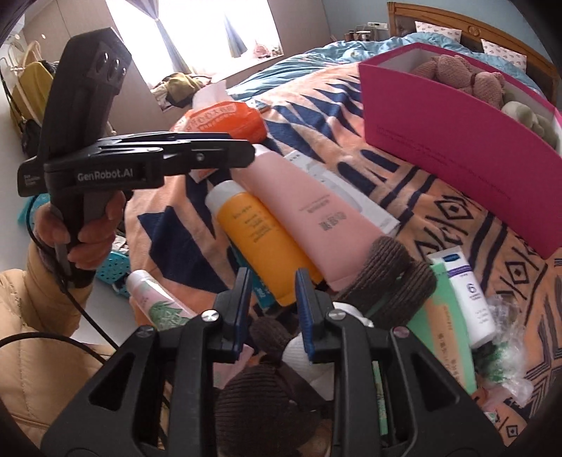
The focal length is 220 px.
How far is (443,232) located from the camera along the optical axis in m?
0.145

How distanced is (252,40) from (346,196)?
103.93 inches

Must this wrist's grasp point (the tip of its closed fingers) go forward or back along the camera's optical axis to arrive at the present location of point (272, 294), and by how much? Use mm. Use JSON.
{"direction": "forward", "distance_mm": 22}

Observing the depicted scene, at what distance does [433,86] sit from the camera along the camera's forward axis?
0.119 meters

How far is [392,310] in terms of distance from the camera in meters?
0.094

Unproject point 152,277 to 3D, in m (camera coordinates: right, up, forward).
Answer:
(-0.126, -0.061, 0.198)

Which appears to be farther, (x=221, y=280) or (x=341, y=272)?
(x=221, y=280)

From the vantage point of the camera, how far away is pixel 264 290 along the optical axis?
15.8 cm

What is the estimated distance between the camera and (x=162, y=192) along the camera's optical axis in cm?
30.0

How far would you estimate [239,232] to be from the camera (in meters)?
0.172

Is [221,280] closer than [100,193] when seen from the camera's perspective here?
No

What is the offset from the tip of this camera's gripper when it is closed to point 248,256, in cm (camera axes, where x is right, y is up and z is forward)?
(-2.0, 0.8, 3.7)

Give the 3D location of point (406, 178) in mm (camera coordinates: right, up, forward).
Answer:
(145, 45, 197)

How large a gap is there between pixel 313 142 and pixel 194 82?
76.85 inches

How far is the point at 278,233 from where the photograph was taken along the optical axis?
0.543 feet

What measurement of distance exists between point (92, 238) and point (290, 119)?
0.298 meters

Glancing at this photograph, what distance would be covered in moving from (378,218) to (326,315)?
110 millimetres

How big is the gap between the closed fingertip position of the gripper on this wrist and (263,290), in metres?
0.034

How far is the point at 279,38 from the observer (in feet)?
5.725

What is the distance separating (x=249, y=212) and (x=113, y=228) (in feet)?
0.384

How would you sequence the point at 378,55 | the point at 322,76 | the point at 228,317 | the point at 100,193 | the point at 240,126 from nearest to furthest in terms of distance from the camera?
1. the point at 228,317
2. the point at 100,193
3. the point at 378,55
4. the point at 240,126
5. the point at 322,76

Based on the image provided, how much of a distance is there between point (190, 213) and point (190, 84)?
1.920 m

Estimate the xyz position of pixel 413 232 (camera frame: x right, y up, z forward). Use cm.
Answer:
(12.3, -1.1, 16.0)

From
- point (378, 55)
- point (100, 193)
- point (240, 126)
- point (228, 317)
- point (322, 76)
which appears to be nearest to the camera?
point (228, 317)

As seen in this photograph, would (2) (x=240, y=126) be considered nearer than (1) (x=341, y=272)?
No

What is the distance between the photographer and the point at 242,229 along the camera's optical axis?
0.172 meters

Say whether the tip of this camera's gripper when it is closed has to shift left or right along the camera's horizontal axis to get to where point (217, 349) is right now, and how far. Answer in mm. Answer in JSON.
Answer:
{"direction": "left", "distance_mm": 21}
